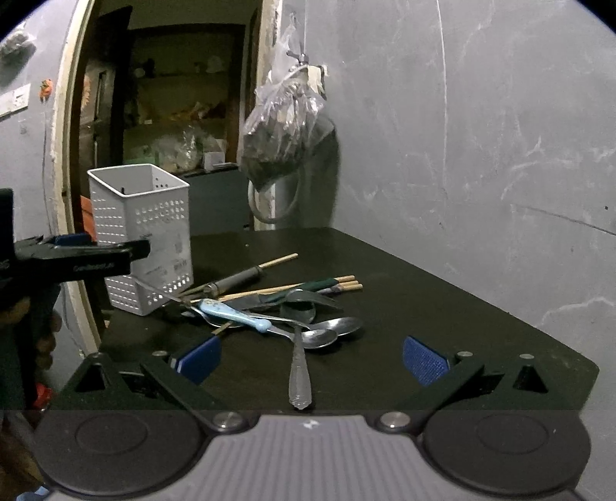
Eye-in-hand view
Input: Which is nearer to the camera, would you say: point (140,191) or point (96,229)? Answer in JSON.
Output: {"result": "point (96,229)"}
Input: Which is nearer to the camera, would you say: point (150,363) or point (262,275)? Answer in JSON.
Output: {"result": "point (150,363)"}
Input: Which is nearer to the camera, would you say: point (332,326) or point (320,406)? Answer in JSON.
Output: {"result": "point (320,406)"}
